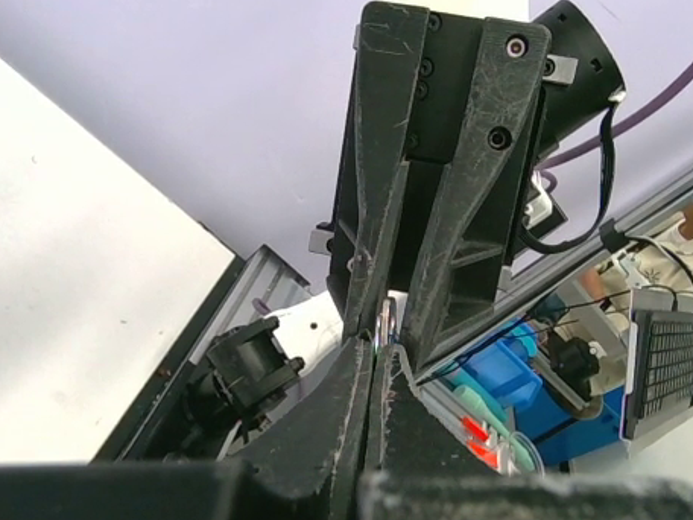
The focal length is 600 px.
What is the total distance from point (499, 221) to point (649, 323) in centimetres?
51.2

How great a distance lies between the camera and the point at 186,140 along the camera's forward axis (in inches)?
32.60

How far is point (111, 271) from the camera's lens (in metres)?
0.690

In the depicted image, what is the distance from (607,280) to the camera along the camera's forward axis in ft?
2.585

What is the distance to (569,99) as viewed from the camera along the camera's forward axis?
0.273m

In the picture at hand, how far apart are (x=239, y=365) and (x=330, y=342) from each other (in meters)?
0.088

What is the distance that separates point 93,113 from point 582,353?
120.1 centimetres

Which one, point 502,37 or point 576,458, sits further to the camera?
point 576,458

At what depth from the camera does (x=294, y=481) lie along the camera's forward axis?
2.65 inches

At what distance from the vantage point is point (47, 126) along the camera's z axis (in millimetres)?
754

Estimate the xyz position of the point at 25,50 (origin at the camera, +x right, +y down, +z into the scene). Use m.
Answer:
(-0.411, -0.267, 0.808)

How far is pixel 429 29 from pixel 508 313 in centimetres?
66.6

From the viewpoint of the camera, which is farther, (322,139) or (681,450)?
(681,450)

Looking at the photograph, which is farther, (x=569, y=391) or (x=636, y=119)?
(x=569, y=391)

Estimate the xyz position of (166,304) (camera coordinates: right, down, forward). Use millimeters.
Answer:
(-209, 53, 716)

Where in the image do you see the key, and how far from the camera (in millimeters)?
(391, 321), 161 millimeters

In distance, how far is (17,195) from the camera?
0.667 m

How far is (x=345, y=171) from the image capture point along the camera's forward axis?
22.3 cm
